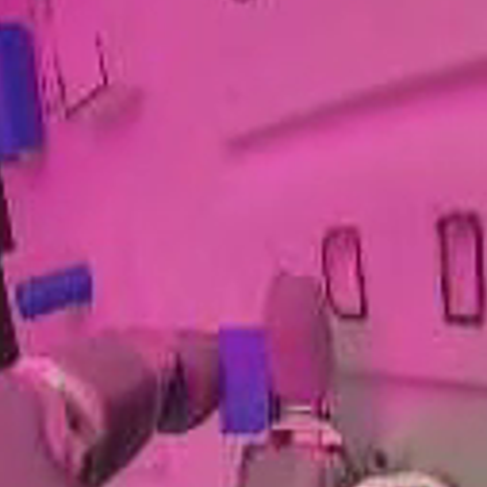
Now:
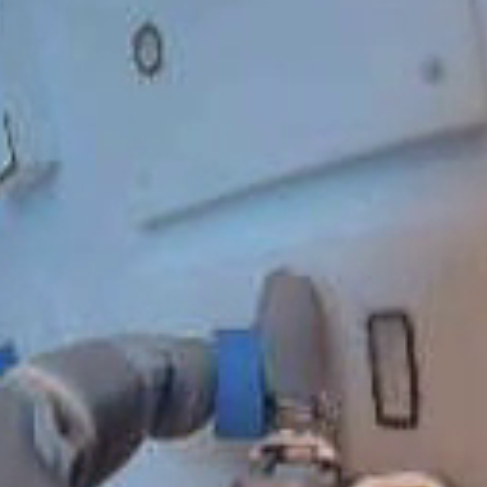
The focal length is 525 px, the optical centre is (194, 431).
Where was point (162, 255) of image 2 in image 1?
[246, 170]
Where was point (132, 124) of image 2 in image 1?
[223, 47]
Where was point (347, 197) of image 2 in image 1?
[423, 115]
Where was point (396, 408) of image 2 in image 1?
[463, 307]
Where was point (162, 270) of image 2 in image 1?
[245, 185]
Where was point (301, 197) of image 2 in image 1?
[381, 115]
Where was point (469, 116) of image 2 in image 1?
out of view
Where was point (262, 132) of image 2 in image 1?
[348, 52]
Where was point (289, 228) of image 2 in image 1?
[369, 143]
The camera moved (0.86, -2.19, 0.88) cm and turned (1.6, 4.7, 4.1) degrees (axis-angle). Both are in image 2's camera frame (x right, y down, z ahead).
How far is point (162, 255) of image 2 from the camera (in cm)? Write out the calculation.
Match in image 1: (246, 170)
Lens distortion: too large to triangulate
Estimated depth: about 16.6 cm
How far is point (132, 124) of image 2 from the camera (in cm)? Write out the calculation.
Match in image 1: (223, 47)
Lens distortion: too large to triangulate
Estimated depth: about 15.1 cm
